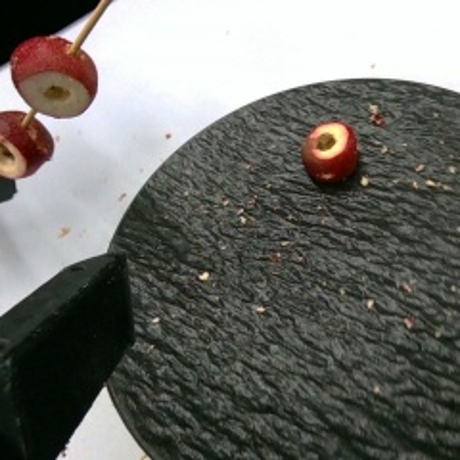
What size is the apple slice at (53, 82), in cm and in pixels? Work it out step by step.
Actual span ≈ 3.1 cm
Endpoints: (53, 37), (53, 115)
Apparent span = 115 - 37 = 78 px
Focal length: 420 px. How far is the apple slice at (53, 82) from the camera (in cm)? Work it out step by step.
Distance = focal length * actual span / apparent span = 420 * 3.1 / 78 = 16.7 cm
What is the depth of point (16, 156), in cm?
18.7
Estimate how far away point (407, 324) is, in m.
0.162
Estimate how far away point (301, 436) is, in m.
0.144
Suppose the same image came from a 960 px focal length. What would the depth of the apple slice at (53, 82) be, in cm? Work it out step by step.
Distance = focal length * actual span / apparent span = 960 * 3.1 / 78 = 38.2 cm
